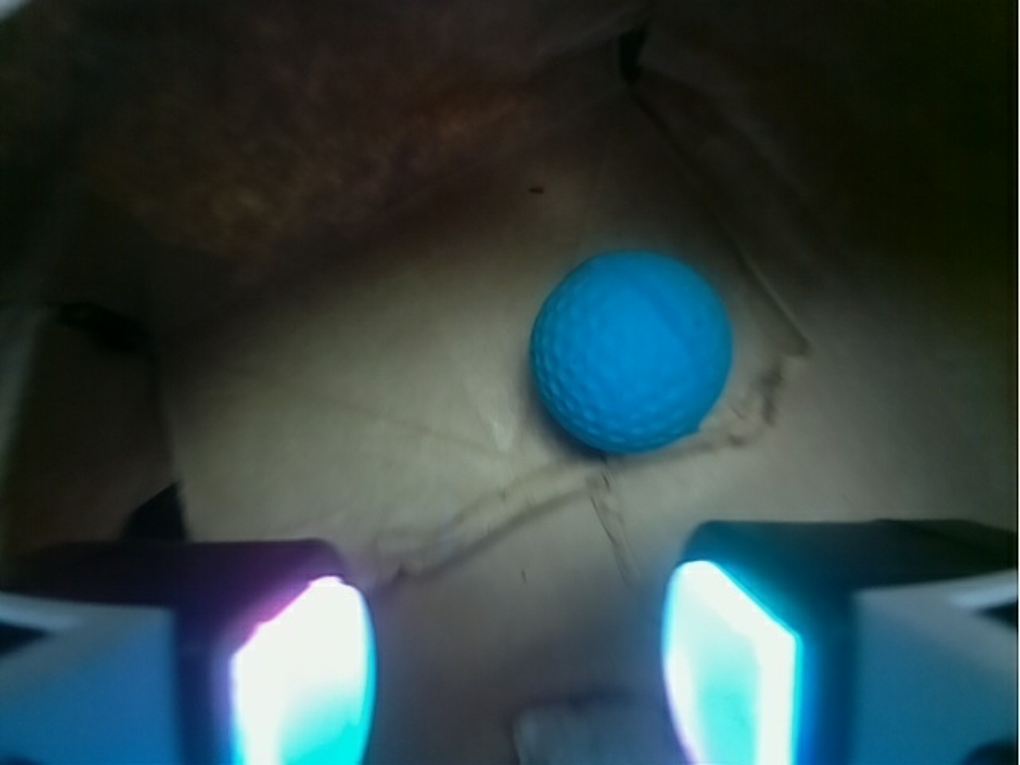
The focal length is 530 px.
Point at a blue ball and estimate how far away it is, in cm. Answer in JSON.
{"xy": [630, 349], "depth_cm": 10.5}
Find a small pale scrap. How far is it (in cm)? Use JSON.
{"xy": [595, 737], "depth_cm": 11.6}
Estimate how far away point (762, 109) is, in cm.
11.5
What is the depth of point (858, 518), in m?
0.118
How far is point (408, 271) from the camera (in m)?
0.140
